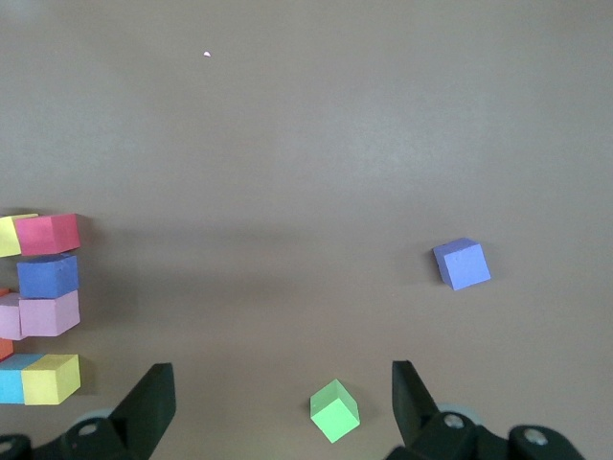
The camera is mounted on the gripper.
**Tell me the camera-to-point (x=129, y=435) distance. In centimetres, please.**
11.3 cm.

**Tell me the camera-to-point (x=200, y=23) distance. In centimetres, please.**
58.5 cm.

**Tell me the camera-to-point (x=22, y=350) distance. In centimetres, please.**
68.3 cm.

